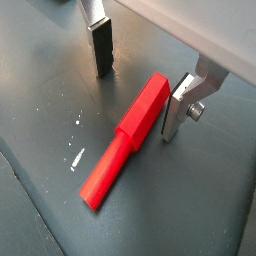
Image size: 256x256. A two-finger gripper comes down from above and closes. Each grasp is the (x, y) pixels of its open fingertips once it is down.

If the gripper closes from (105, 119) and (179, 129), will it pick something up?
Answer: Yes

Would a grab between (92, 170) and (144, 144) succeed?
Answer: No

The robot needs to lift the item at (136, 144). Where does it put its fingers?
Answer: [[111, 121], [152, 157]]

